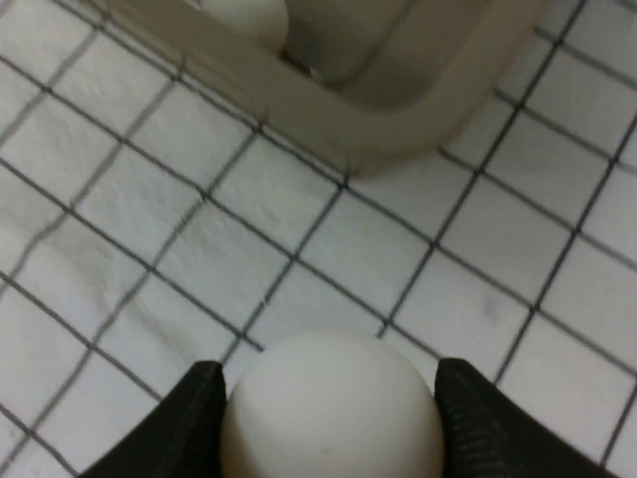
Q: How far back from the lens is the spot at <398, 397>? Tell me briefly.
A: Roughly 0.104 m.
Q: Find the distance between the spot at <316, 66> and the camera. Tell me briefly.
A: 0.280 m or so.
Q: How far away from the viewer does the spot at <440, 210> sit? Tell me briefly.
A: Estimated at 0.269 m.
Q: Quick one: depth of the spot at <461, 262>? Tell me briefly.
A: Depth: 0.263 m.
